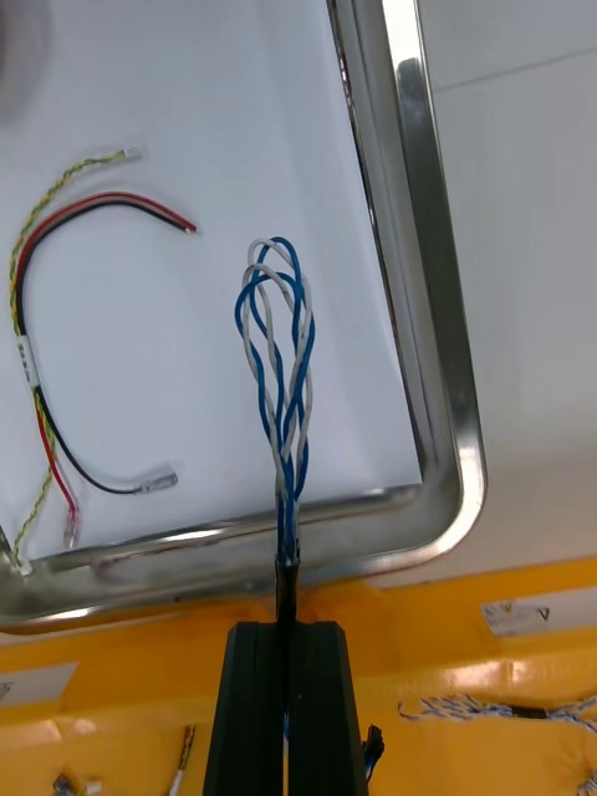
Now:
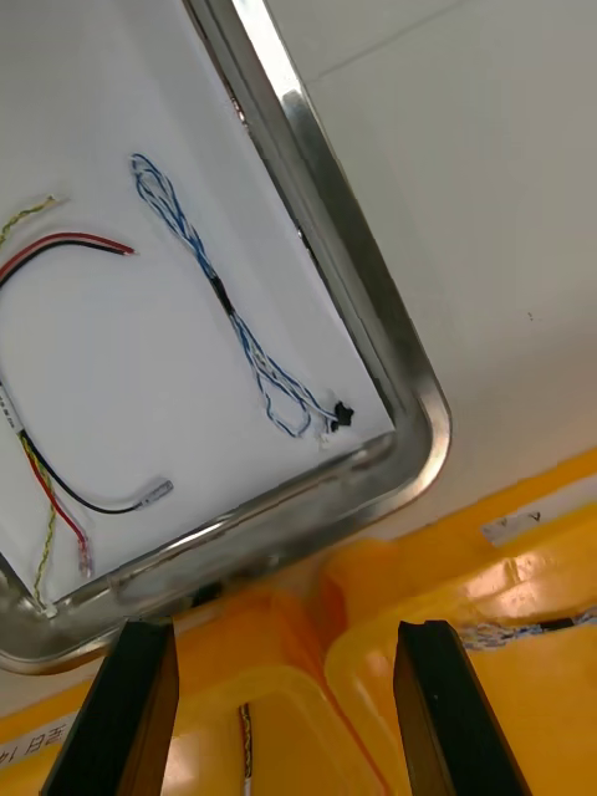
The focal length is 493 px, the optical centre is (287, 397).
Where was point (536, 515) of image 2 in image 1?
[545, 612]
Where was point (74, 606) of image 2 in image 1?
[51, 572]
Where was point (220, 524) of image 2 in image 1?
[217, 531]
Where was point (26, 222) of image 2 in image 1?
[91, 171]
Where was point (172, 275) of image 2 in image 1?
[230, 266]
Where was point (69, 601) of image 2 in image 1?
[46, 564]
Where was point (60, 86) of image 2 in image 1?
[160, 31]
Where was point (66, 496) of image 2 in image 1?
[66, 462]
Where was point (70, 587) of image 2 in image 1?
[50, 551]
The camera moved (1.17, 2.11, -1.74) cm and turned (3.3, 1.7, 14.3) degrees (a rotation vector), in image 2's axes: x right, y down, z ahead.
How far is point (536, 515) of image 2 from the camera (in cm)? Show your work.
Same point in image 1: (545, 612)
Lens distortion: small
With the camera's turn undone = (545, 612) rotated by (-3.3, -1.7, -14.3) degrees = (581, 573)
Parallax in y = 573 − 515 = 58 px
Pixels from centre = 573 − 397 = 176 px
Depth = (focal length × move down − pixels from centre × move ahead) / parallax = (493 × 2.11 − 176 × (-1.74)) / 58 = (1040.23 − (-306.24)) / 58 = 1346.47 / 58 = 23.2 cm
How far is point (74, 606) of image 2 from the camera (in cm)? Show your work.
Same point in image 1: (51, 572)
Lens distortion: small
With the camera's turn undone = (51, 572) rotated by (-3.3, -1.7, -14.3) degrees = (83, 665)
Parallax in y = 665 − 606 = 59 px
Pixels from centre = 665 − 397 = 268 px
Depth = (focal length × move down − pixels from centre × move ahead) / parallax = (493 × 2.11 − 268 × (-1.74)) / 59 = (1040.23 − (-466.32)) / 59 = 1506.55 / 59 = 25.5 cm
